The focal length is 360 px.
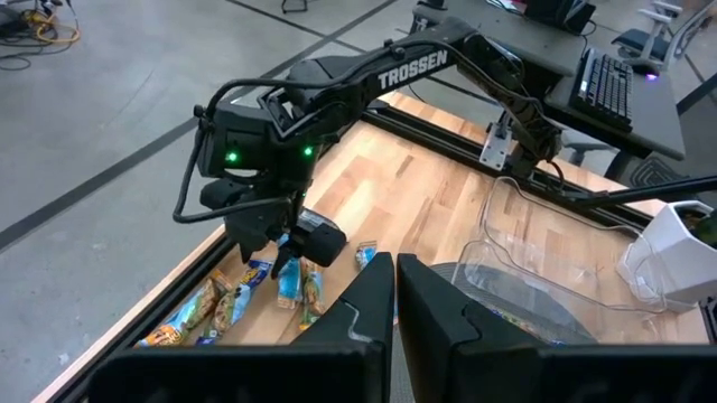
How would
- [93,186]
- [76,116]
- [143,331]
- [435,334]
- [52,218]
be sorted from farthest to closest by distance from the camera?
[76,116] > [93,186] > [52,218] > [143,331] > [435,334]

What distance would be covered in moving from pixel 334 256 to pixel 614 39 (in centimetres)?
409.4

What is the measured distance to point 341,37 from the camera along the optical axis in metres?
3.06

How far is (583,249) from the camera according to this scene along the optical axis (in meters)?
0.67

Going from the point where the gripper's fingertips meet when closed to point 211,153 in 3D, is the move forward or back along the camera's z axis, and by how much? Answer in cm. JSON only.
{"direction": "forward", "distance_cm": 23.0}

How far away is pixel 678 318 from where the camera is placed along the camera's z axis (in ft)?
1.96

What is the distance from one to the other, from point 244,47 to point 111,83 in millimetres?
933

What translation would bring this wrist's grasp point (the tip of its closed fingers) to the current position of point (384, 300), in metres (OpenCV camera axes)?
(-0.005, 0.000, -0.036)

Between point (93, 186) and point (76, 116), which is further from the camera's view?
point (76, 116)

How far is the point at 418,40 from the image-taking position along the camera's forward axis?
15.99 inches

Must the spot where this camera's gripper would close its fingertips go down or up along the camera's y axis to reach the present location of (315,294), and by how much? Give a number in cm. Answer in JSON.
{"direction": "down", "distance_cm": 10.1}

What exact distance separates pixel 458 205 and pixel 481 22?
2.025 ft

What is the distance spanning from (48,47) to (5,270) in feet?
5.49

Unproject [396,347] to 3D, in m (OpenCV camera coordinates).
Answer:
(0.045, 0.187, 0.474)

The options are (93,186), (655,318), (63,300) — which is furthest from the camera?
(93,186)

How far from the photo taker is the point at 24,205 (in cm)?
146.7

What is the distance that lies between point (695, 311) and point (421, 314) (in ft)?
2.60

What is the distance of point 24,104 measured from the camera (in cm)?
185.5

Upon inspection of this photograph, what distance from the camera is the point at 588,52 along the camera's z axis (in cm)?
110.5

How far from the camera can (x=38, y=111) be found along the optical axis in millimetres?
1843

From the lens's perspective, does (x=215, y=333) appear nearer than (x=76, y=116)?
Yes

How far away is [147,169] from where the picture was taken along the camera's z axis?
171.5 cm

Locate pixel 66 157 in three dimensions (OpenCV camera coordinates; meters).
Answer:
(-1.380, -0.223, 1.679)

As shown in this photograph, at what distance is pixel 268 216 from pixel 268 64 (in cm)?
246.1

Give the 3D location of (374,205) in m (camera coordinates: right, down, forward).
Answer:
(0.023, 0.001, 0.646)

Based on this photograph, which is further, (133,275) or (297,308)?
(133,275)

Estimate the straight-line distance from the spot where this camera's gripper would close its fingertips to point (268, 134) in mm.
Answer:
286
